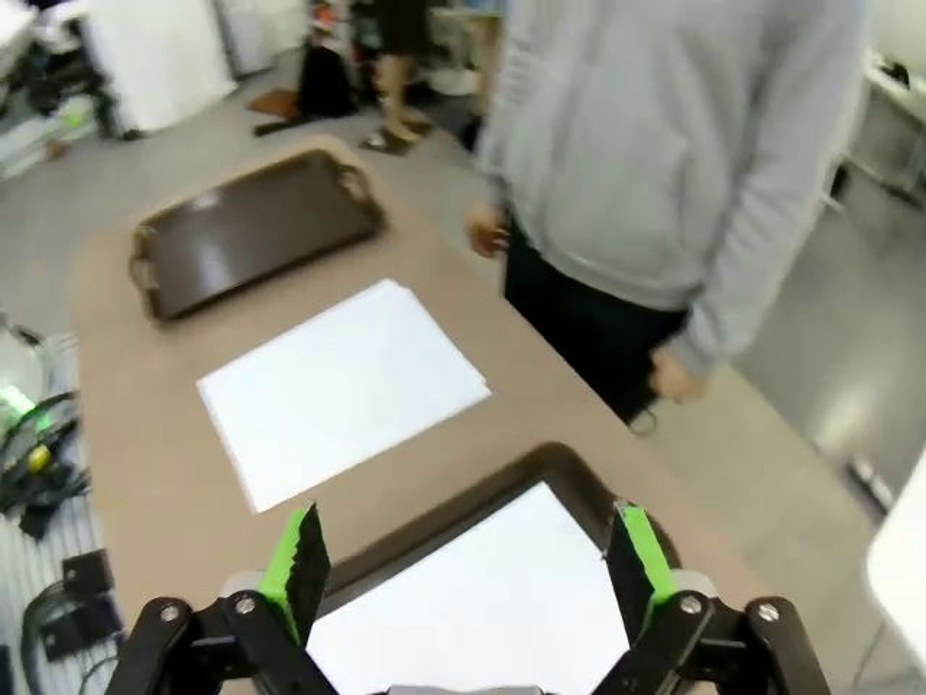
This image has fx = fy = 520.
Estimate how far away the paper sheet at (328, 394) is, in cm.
63.8
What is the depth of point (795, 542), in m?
1.31
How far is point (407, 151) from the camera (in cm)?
255.5
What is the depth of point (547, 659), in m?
0.42
